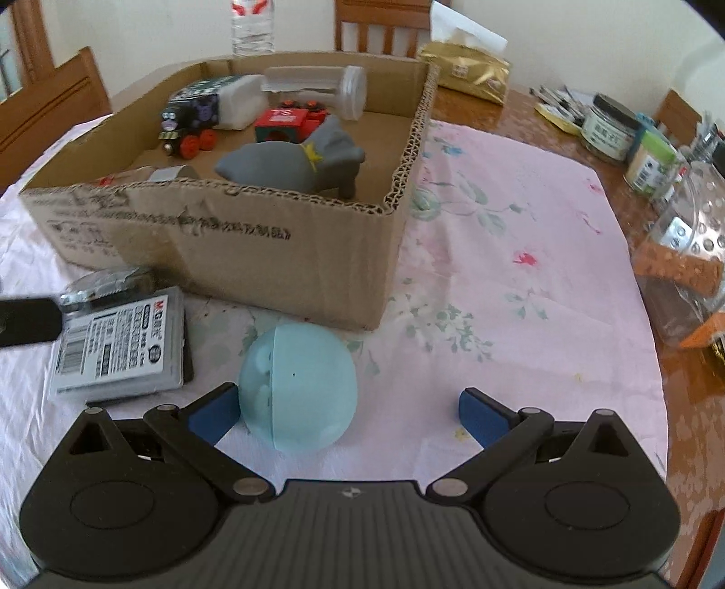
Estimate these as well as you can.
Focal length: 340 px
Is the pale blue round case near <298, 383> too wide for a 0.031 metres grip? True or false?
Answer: true
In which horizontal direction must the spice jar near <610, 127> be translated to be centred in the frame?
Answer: left
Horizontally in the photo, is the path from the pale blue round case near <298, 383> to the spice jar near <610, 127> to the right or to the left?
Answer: right
